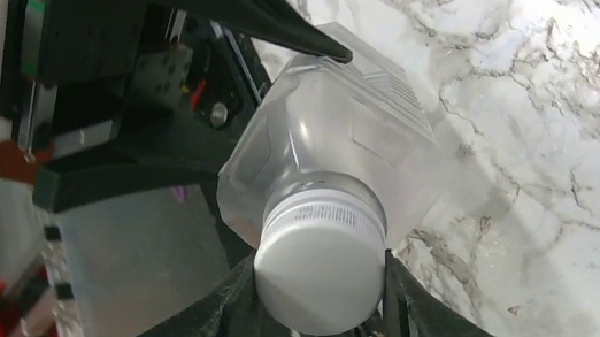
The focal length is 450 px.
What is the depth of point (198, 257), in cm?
56.7
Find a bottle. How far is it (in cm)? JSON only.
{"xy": [330, 176], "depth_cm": 15.6}
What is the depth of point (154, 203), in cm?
63.4
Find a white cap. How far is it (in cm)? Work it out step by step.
Location: (320, 260)
Edge pixels: (319, 189), (319, 335)
Size in the image = 335 − 189 = 146 px
True size ≈ 4.6 cm
Depth = focal length × true size / size in the image = 450 × 4.6 / 146 = 14.2 cm
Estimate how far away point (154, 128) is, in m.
0.230
